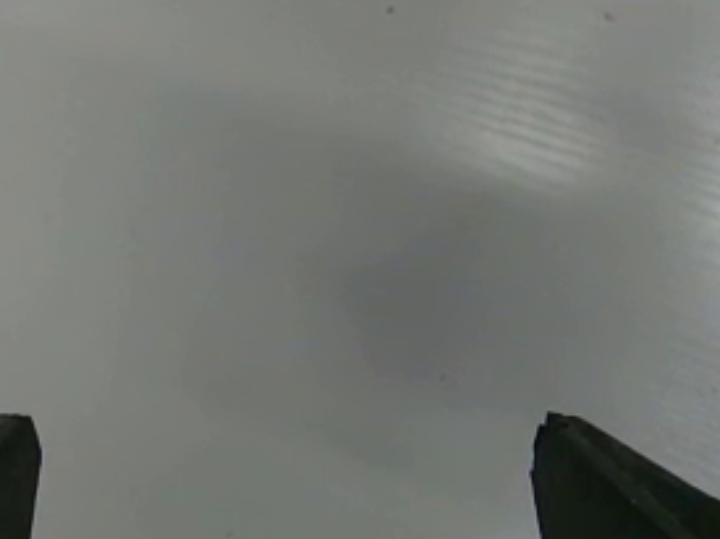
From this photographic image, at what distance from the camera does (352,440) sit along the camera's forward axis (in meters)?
0.32

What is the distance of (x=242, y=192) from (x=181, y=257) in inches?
1.16

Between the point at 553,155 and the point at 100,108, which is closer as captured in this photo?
the point at 553,155

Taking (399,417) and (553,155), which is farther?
(399,417)

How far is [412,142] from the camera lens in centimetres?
30.3

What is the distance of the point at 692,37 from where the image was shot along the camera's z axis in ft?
0.93

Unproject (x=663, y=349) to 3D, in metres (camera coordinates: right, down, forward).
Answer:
(0.085, 0.023, 0.294)

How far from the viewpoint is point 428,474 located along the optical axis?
316 millimetres

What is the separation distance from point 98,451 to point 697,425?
0.623 feet

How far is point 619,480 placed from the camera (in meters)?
0.12

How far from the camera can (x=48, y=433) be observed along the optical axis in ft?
1.13

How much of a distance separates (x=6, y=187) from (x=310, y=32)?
0.377ft

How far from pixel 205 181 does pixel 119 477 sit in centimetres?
10.5

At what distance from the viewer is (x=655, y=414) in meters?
0.30

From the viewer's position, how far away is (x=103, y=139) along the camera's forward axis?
0.33m

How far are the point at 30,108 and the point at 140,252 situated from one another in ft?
0.20

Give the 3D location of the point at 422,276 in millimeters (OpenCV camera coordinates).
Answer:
(18, 2, 308)

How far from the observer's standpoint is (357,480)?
1.055 ft

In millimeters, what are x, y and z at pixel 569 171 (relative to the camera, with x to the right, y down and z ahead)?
(58, -27, 294)

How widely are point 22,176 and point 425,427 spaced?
15.4 centimetres
